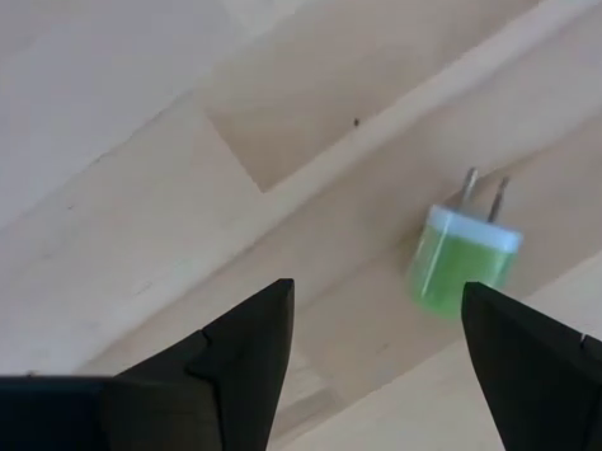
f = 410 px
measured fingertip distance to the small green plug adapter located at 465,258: 5.2 cm
